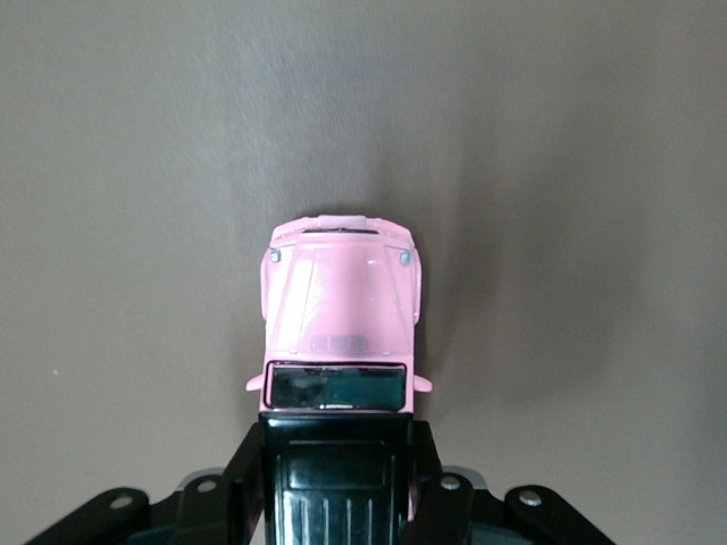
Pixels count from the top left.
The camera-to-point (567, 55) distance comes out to 0.147 metres.
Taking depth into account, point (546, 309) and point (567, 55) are 0.089 metres apart.
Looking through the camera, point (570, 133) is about 0.152 metres away.
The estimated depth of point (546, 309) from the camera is 0.167 metres.
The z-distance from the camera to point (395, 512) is 0.126 metres.
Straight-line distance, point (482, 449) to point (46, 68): 0.215 metres.
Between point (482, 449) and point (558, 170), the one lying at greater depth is point (482, 449).
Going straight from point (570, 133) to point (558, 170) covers 0.013 metres.
